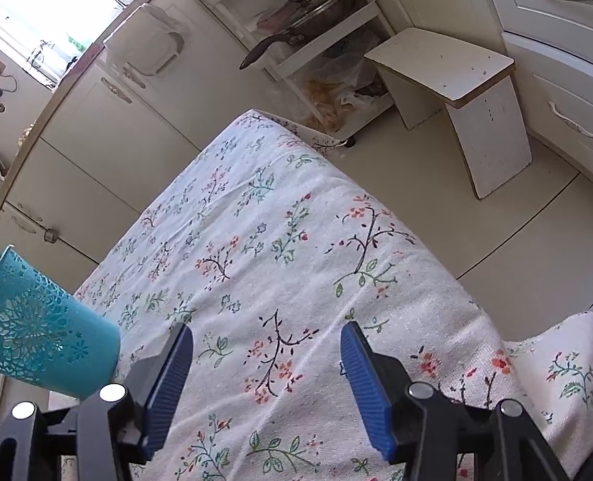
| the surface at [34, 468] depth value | 1.5 inches. |
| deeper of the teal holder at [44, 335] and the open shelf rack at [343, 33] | The open shelf rack. |
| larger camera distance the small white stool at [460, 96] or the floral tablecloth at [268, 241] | The small white stool. |
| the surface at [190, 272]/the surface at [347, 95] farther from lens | The surface at [347, 95]. |
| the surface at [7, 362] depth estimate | 7.4 inches. |
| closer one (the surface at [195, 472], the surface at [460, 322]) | The surface at [460, 322]. |
